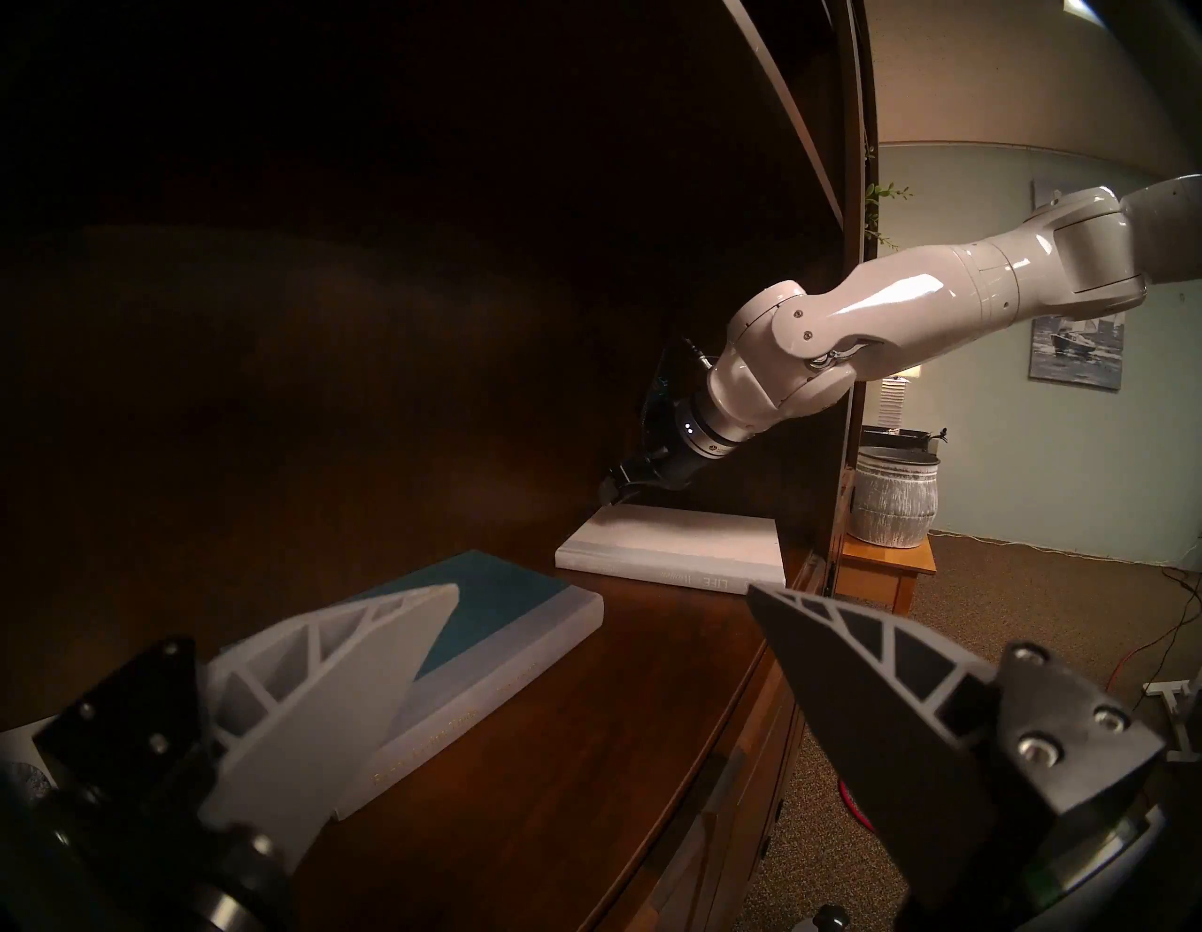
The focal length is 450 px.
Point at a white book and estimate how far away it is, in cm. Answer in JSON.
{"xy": [636, 541], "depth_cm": 52.3}
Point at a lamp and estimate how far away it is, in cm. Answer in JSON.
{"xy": [895, 396], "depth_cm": 251.5}
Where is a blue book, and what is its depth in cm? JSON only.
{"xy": [515, 619], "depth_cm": 34.1}
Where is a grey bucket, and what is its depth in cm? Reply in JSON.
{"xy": [895, 506], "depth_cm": 129.4}
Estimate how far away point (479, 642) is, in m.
0.31
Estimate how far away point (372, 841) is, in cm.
18.8
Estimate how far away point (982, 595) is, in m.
1.91
